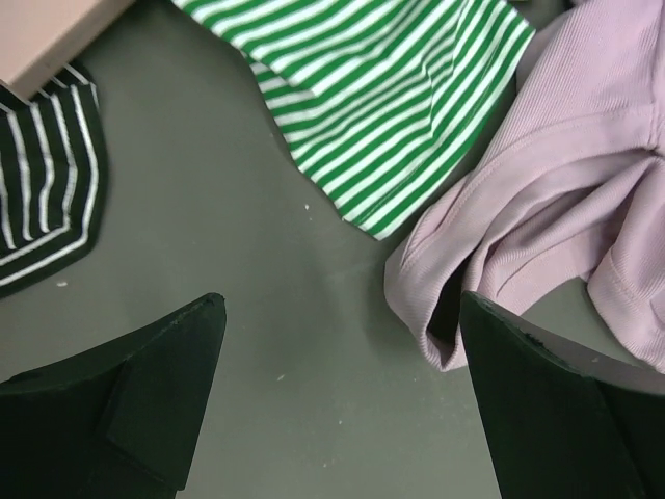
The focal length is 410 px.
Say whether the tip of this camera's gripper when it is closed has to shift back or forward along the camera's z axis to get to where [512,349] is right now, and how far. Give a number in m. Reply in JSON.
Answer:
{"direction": "back", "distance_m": 0.048}

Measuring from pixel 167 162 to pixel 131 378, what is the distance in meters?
0.156

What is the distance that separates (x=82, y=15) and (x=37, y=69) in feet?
0.100

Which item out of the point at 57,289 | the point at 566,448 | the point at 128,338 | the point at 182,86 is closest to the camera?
the point at 566,448

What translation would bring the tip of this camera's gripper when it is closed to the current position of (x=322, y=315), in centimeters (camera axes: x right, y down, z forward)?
(-0.9, 1.6, 7.1)

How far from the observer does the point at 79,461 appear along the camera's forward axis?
0.227 ft

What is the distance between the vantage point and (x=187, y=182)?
0.705 feet

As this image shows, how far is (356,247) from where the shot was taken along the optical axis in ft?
0.746

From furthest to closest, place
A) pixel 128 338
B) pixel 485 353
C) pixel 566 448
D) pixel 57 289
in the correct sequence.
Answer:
1. pixel 57 289
2. pixel 485 353
3. pixel 128 338
4. pixel 566 448

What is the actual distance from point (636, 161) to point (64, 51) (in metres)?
0.301

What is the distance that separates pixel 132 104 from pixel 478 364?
21.0 cm

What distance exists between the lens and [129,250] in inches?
8.11

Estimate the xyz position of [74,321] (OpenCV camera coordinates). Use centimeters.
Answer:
(-13.0, 3.5, 19.8)

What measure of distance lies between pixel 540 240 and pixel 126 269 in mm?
222

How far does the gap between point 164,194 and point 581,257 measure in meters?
0.241

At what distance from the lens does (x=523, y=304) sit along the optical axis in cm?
23.2

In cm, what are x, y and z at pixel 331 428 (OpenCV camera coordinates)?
(-0.3, 9.5, 21.4)

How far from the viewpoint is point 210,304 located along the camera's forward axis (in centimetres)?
13.4

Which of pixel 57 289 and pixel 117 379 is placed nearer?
pixel 117 379

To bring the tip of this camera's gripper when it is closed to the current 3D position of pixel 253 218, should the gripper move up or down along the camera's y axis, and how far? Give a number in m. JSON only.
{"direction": "up", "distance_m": 0.036}

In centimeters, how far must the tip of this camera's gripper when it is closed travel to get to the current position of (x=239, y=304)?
8.3

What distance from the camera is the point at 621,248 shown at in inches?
8.82

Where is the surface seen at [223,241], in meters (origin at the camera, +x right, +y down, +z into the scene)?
(-0.060, -0.004, 0.215)

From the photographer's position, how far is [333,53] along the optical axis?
0.197 m

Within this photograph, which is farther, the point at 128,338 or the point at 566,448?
the point at 128,338

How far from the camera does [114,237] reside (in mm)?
205

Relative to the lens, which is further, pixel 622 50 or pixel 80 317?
pixel 622 50
